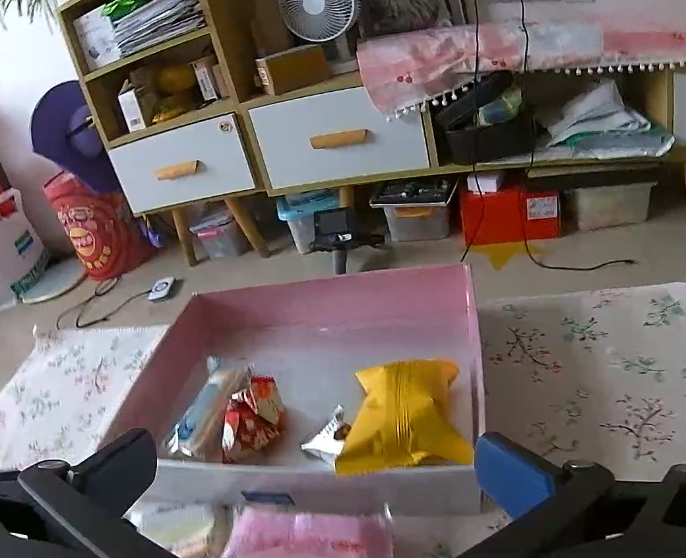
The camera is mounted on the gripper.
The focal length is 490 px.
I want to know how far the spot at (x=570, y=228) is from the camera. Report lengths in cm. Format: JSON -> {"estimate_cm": 104.8}
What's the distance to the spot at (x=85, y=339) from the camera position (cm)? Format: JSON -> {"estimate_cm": 50.0}
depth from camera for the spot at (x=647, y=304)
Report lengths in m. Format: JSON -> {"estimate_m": 0.354}
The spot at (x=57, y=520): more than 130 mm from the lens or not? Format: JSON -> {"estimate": false}
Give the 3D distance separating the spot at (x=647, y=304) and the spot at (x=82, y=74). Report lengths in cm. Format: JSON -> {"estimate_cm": 120.9}
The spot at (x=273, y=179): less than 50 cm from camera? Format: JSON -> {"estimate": false}
